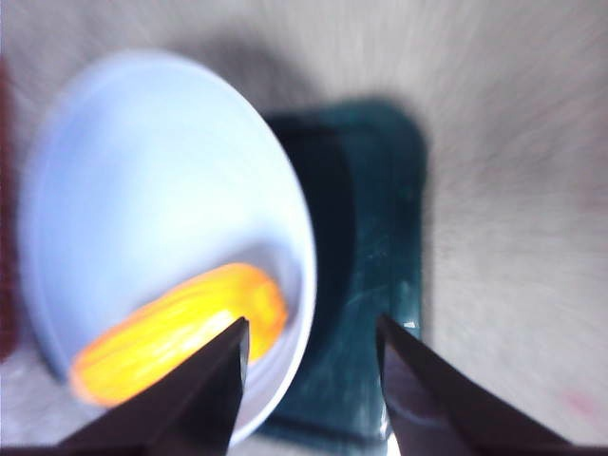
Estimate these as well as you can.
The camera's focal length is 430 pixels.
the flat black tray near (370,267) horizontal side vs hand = Right
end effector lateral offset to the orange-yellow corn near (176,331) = 6 cm to the left
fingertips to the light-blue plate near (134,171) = 18 cm
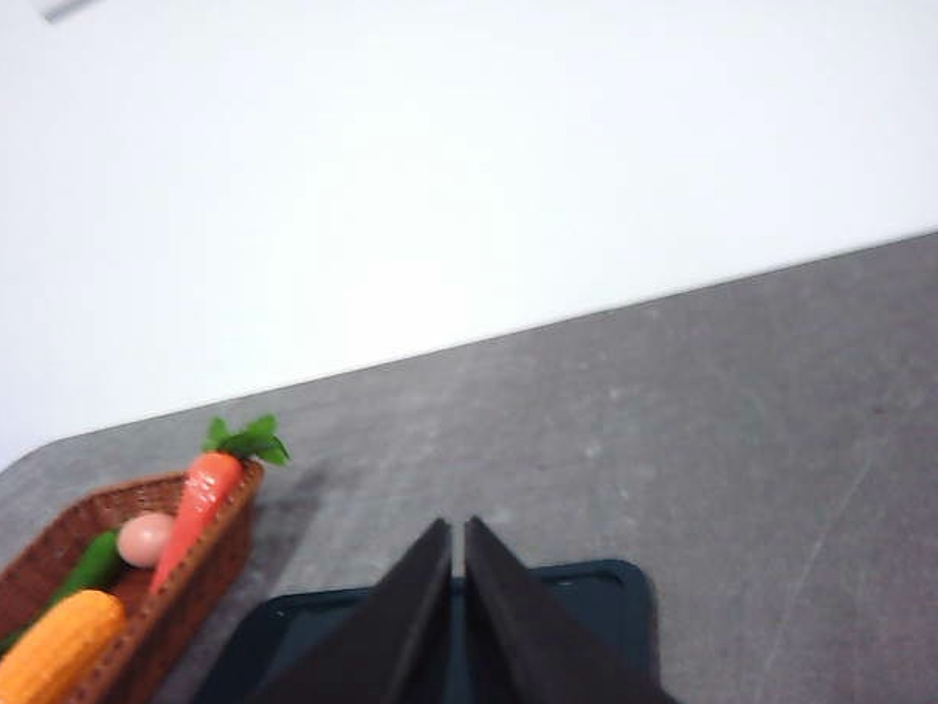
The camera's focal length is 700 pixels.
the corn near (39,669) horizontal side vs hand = Left
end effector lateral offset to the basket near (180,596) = 18 cm to the left
